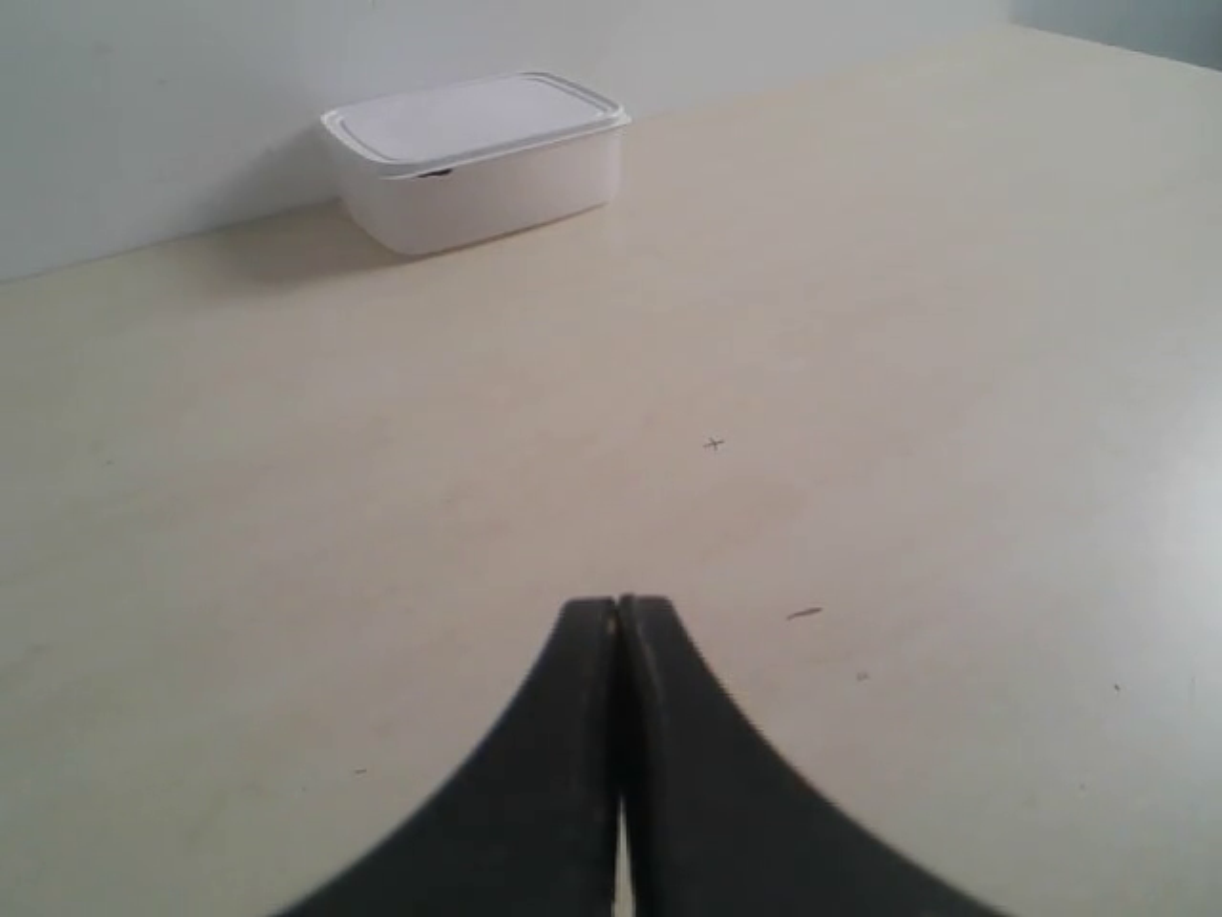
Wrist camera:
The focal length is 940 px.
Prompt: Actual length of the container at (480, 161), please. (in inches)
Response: 7.5 inches.

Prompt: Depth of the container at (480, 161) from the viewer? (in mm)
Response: 580 millimeters.

